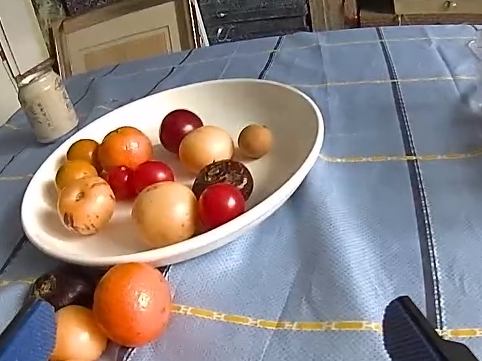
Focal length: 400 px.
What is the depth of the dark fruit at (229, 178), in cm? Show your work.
True span ≈ 4.0 cm
Edge pixels: (196, 177), (253, 180)
Apparent span = sqrt((253 - 196)^2 + (180 - 177)^2) = 57 px
Distance = focal length * true span / apparent span = 400 * 4.0 / 57 = 28.1 cm
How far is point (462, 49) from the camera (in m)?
0.442
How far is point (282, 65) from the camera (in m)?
0.527
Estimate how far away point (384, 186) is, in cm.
27.3
